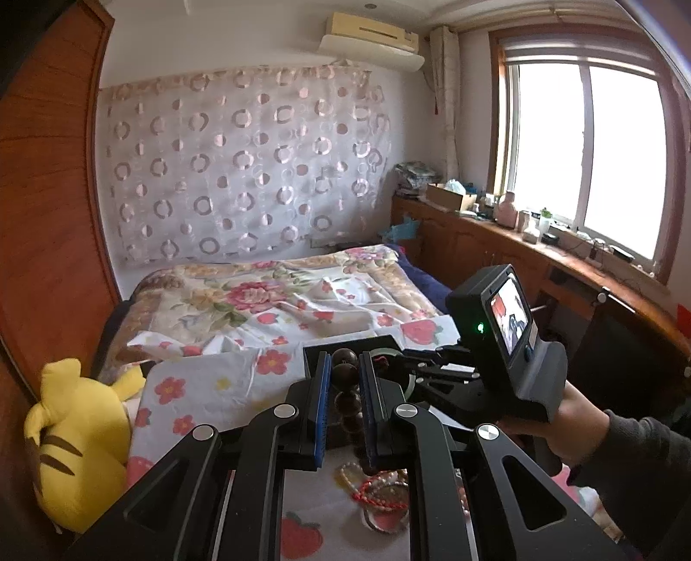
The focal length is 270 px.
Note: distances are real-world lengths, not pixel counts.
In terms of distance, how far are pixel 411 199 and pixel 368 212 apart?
38.8 centimetres

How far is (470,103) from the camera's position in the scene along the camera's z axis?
1591 millimetres

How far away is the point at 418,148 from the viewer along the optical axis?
2.112 m

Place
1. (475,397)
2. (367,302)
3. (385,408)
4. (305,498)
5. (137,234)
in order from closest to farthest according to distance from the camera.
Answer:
(385,408) < (475,397) < (305,498) < (367,302) < (137,234)

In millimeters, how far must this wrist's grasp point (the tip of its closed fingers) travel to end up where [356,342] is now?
232

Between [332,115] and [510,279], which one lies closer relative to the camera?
[510,279]

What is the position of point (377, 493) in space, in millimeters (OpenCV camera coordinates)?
(33, 208, 218)

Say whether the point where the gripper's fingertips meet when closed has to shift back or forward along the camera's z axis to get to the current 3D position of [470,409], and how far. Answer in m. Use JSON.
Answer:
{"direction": "forward", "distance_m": 0.035}

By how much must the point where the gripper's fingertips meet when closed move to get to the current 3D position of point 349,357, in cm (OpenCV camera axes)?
(0.2, -0.4, -0.6)

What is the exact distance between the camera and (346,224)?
2.193 meters

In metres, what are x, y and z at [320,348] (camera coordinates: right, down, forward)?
(-0.033, 0.072, 0.342)

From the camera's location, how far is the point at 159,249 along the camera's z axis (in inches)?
65.81

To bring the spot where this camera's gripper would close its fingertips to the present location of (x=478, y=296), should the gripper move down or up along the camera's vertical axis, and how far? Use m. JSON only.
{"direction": "up", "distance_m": 0.033}

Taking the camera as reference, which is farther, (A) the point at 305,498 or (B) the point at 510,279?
(A) the point at 305,498

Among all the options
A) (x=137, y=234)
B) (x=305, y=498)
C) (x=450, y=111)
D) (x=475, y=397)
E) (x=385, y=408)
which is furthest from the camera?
(x=450, y=111)

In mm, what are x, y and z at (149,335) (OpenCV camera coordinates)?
(-663, 142, 713)

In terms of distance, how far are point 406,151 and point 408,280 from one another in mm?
1496

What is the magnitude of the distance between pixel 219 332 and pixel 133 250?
1485 millimetres

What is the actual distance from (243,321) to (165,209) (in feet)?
4.481

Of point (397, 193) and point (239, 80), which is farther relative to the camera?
point (397, 193)

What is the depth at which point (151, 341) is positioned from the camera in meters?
0.677

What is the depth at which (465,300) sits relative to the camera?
0.528 ft

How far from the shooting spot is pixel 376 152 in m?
1.993

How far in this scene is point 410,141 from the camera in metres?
2.053

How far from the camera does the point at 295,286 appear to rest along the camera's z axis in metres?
1.167

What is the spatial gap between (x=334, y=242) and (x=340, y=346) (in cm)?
195.0

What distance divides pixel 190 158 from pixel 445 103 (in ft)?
6.601
